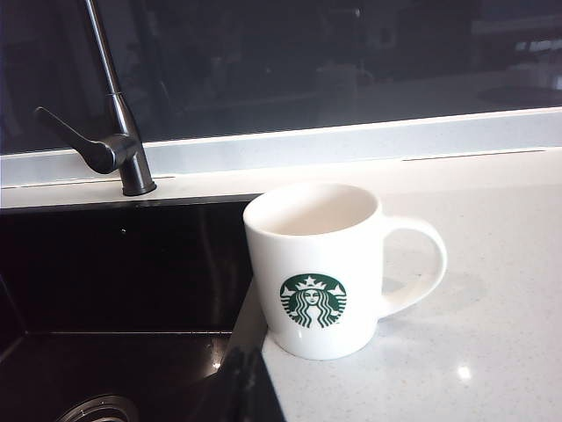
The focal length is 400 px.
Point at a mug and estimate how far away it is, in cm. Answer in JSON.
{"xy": [320, 268], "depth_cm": 22.6}
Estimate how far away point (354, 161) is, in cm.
60.0
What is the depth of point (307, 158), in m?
0.607
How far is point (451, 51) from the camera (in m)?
0.545
